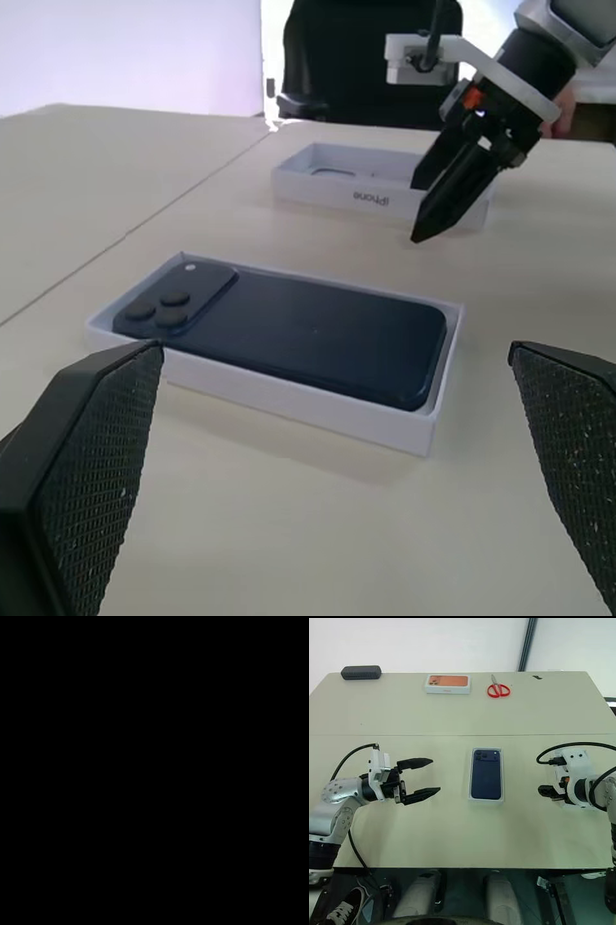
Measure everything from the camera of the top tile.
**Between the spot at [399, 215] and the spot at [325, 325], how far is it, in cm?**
~20.3 centimeters

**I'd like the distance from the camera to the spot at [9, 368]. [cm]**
~26.6 centimeters

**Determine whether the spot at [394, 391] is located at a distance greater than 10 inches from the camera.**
no

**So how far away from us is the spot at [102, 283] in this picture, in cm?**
~33.8 centimeters

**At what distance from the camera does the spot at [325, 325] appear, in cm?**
~24.7 centimeters

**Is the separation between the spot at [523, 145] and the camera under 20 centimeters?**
no

